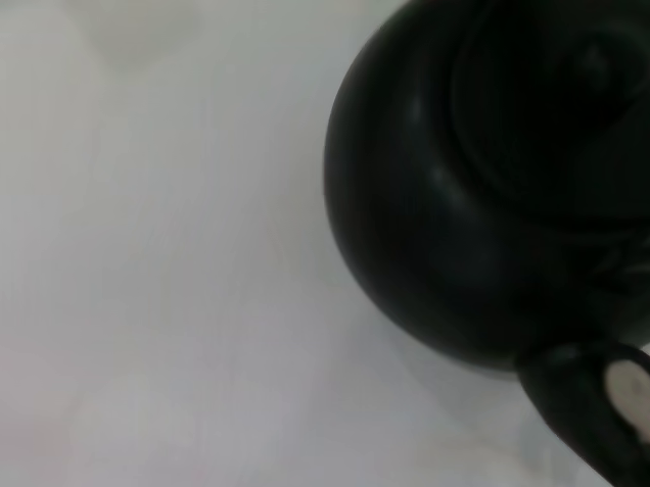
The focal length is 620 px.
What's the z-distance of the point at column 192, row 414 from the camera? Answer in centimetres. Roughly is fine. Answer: Roughly 22 centimetres.
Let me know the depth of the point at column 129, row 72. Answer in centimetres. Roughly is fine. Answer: About 25 centimetres.
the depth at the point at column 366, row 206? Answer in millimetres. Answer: It's roughly 171 millimetres from the lens.
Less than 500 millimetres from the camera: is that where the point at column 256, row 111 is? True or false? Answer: True.
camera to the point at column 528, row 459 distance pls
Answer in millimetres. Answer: Roughly 213 millimetres from the viewpoint.
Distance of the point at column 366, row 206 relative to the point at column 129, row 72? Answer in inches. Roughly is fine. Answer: ~5 inches
